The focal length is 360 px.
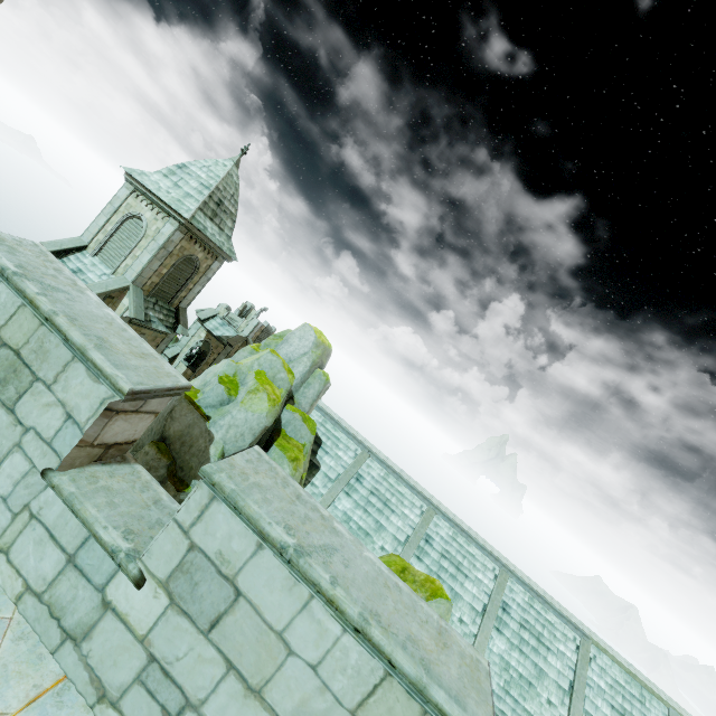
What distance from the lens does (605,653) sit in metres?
22.5

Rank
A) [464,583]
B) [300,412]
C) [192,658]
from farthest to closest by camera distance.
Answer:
[464,583] → [300,412] → [192,658]

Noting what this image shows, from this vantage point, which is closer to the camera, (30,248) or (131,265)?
(30,248)

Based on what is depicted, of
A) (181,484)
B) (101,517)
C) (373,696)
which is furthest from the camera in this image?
(181,484)

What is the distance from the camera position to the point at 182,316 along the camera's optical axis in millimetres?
24656

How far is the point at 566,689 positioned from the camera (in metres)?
20.7

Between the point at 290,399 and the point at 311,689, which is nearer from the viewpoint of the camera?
the point at 311,689

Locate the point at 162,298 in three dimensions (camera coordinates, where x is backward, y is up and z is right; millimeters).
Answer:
(-23047, 3853, -12568)

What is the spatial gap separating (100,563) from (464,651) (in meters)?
2.62

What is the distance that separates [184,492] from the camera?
12305mm

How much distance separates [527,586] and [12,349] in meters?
29.2

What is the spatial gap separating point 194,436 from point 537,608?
79.4 ft

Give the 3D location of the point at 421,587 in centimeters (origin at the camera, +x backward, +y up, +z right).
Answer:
(-1236, -794, 218)

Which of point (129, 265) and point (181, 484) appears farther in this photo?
point (129, 265)

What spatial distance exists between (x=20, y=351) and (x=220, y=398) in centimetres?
1106

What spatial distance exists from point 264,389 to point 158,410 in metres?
10.8

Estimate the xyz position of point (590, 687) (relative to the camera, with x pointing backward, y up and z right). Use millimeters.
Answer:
(-21141, -19456, 13708)

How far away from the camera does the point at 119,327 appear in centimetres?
332

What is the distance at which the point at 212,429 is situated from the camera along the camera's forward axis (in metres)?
13.0

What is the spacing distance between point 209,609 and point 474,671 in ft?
5.94

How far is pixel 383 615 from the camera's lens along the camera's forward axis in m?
2.31

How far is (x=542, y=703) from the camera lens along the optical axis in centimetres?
1998

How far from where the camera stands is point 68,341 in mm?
2793
